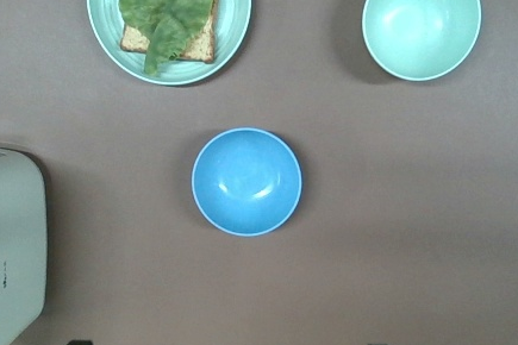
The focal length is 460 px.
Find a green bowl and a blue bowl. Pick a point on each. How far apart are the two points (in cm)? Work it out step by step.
Green bowl: at (420, 17), depth ≈ 56.2 cm
Blue bowl: at (247, 171), depth ≈ 60.8 cm
Offset across the image ≈ 28.5 cm
Depth offset = 60.8 - 56.2 = 4.6 cm
Distance = √(offset across the image² + depth offset²) = √(28.5² + 4.6²) = 28.9 cm
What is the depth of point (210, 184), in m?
0.60
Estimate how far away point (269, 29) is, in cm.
58.1
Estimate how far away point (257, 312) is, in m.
0.66
